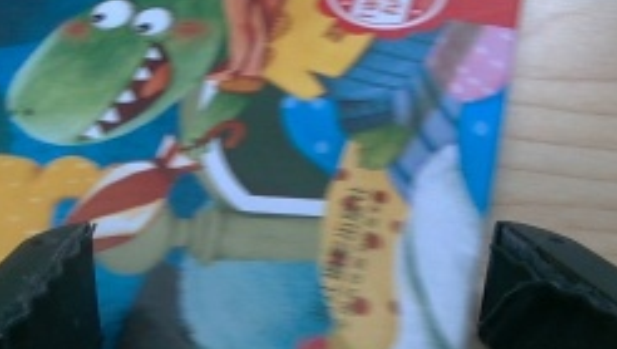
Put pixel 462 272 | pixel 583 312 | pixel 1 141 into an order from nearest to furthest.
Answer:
pixel 583 312 → pixel 462 272 → pixel 1 141

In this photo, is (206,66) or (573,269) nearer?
(573,269)

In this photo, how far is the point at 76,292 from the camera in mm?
77

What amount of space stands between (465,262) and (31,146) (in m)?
0.090

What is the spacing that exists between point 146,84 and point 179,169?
0.100 ft

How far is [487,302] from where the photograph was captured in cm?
9.0

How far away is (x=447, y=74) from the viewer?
0.406ft

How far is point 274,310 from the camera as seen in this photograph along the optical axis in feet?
0.290

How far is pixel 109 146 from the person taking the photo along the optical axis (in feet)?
0.364

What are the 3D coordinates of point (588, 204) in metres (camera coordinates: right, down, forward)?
(0.060, 0.007, 0.125)

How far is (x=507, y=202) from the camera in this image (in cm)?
12.5

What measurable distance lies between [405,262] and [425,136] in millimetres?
28

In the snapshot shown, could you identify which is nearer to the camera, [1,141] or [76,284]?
[76,284]

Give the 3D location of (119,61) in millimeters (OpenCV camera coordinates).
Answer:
(-46, -28, 132)

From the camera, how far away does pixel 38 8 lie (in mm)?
152

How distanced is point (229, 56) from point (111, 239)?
0.056m

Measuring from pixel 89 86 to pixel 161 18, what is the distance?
0.098 ft

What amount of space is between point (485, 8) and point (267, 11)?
0.057 meters

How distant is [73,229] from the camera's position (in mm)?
82

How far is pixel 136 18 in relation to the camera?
0.473 feet

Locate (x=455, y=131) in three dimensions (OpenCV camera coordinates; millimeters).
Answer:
(28, -8, 110)

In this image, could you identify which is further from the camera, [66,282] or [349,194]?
[349,194]

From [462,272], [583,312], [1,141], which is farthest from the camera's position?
[1,141]
